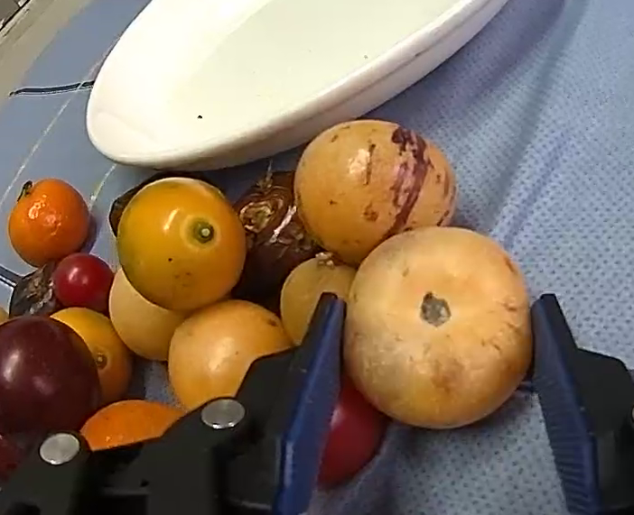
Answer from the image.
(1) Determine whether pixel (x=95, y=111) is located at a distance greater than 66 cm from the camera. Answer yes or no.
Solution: no
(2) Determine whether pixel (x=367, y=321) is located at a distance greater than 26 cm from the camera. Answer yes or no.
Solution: no
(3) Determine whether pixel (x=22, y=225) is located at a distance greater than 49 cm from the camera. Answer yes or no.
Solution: no
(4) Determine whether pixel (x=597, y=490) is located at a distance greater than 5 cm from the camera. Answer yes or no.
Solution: yes
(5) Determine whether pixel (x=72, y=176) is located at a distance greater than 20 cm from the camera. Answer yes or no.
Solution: yes
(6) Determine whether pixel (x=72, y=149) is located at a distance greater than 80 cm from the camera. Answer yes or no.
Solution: no
